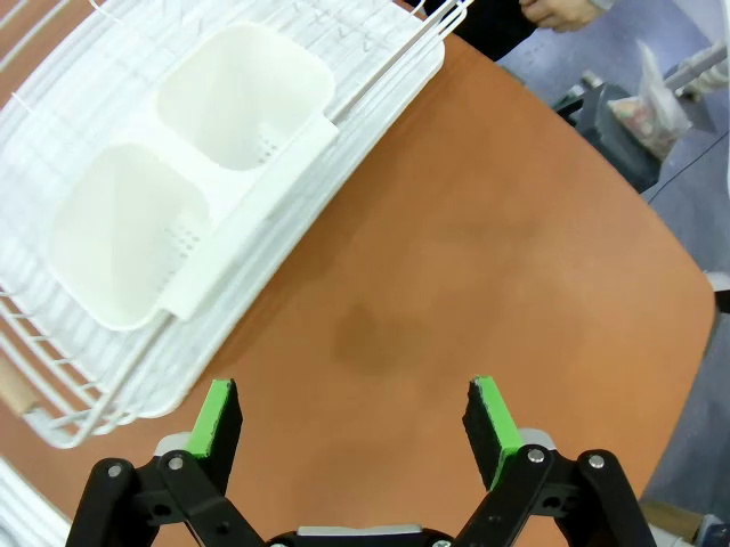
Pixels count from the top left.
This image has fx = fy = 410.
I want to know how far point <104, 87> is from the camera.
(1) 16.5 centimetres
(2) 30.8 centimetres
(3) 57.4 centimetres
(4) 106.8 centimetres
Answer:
2
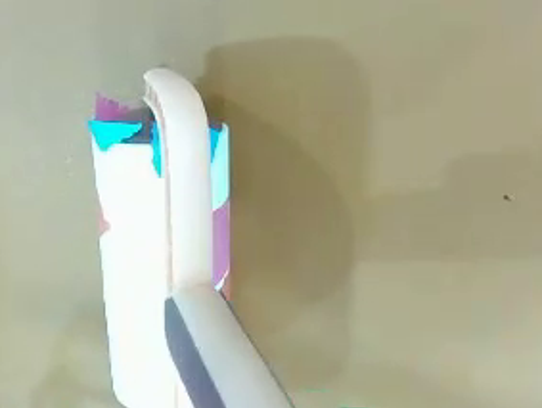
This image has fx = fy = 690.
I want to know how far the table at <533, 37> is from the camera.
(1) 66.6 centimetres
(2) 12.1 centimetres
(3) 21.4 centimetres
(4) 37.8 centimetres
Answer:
3
